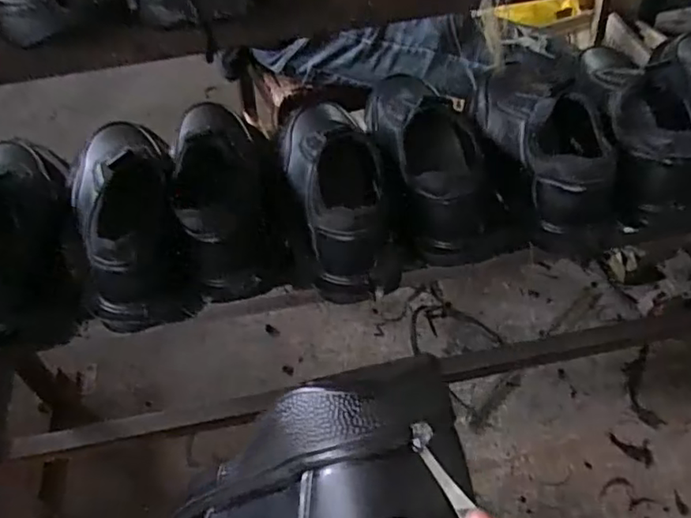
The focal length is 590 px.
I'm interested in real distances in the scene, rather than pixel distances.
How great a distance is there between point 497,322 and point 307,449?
1.078m

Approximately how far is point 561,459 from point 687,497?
204 millimetres

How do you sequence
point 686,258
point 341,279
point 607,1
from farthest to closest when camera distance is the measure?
1. point 607,1
2. point 686,258
3. point 341,279

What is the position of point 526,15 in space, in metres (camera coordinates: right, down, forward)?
(0.522, -0.703, 1.710)

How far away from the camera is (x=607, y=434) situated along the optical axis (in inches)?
41.92

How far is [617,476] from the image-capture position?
1012 mm

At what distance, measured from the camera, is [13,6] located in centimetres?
35.0

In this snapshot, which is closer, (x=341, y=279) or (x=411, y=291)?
(x=341, y=279)

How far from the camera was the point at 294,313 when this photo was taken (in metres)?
1.282

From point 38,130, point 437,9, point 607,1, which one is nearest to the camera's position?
point 437,9

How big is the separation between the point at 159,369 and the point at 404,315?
525 mm

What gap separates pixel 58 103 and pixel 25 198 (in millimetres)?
1508

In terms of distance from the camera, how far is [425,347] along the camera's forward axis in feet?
4.071

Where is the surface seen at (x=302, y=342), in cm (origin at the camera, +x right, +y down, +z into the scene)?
(-9.2, 18.0, 128.3)

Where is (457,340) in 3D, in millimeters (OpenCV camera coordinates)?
(233, 170, 1234)

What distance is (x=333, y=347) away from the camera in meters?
1.282

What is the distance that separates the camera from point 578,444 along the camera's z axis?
3.456ft

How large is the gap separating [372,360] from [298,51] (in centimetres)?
65.6

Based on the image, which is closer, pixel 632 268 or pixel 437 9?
pixel 437 9

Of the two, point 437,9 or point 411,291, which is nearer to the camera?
point 437,9

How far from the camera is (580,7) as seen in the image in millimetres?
1628

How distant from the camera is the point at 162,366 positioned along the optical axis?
1.222 m

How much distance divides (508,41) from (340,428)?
0.832 m
